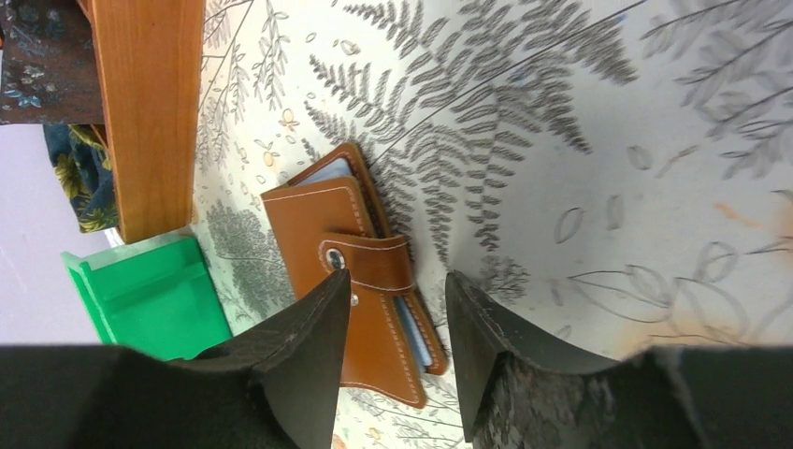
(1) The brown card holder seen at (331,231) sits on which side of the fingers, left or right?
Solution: I'd say left.
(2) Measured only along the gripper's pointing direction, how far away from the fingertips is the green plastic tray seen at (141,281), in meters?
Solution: About 0.079 m.
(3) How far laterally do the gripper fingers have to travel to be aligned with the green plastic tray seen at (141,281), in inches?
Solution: Estimate: 7.5 in to the left.
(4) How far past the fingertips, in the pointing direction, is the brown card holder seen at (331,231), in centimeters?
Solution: About 2.5 cm.
